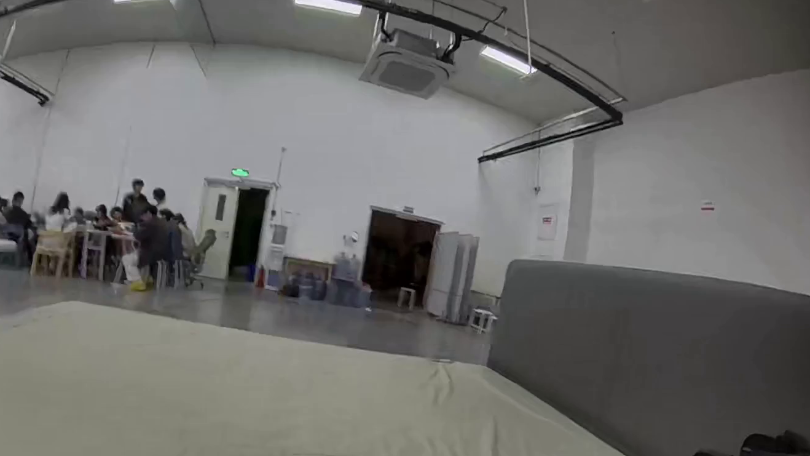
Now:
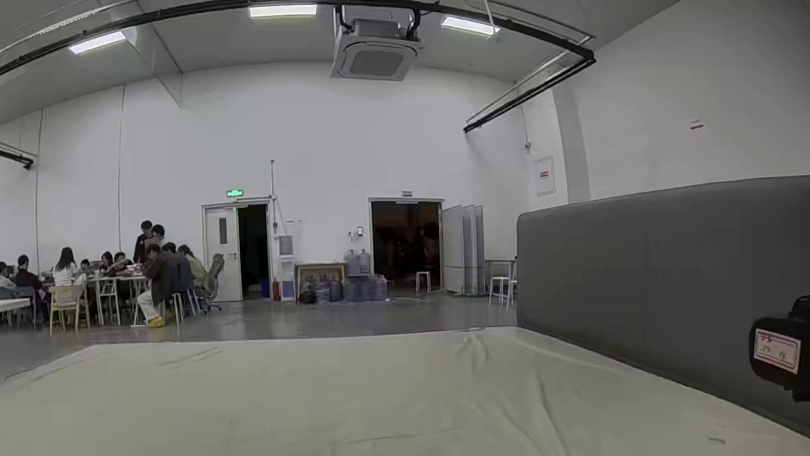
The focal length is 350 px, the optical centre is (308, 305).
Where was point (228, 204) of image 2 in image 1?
[232, 182]
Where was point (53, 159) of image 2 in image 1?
[68, 101]
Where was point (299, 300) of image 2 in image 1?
[282, 291]
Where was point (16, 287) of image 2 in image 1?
[6, 222]
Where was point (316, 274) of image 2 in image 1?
[304, 269]
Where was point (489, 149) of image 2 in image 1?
[498, 183]
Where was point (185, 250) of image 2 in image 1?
[179, 219]
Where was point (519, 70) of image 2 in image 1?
[545, 114]
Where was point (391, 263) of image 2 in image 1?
[379, 274]
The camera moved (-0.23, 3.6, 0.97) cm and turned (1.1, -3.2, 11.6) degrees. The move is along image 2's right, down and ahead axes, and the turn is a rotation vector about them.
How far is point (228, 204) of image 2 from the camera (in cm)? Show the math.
Match in image 1: (232, 182)
Lens distortion: small
With the camera's turn undone = (232, 182) rotated by (-1.1, 3.2, -11.6) degrees = (231, 206)
Shift in x = 231 - 228 = 3 px, too small to triangulate
Estimated depth ~ 698.9 cm
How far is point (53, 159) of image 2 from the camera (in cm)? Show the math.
Match in image 1: (68, 101)
Lens distortion: too large to triangulate
Estimated depth ~ 651.2 cm
